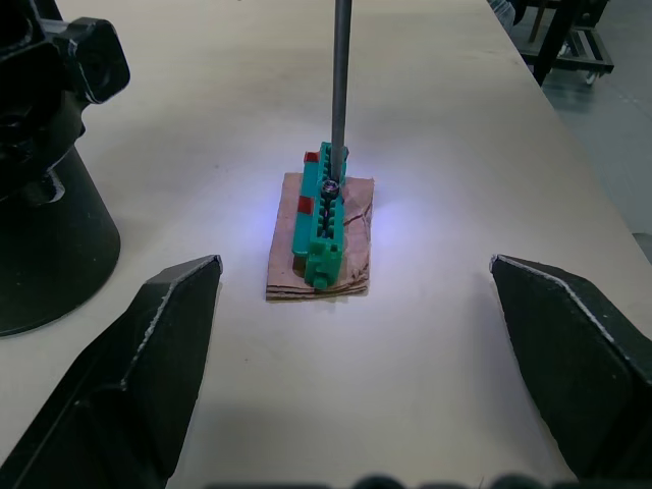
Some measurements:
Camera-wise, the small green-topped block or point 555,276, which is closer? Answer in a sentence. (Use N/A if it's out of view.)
Pretty sure it's point 555,276.
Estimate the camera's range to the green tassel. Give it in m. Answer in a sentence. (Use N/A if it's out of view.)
N/A
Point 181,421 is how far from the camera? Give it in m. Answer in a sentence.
Point 181,421 sits about 0.073 m away.
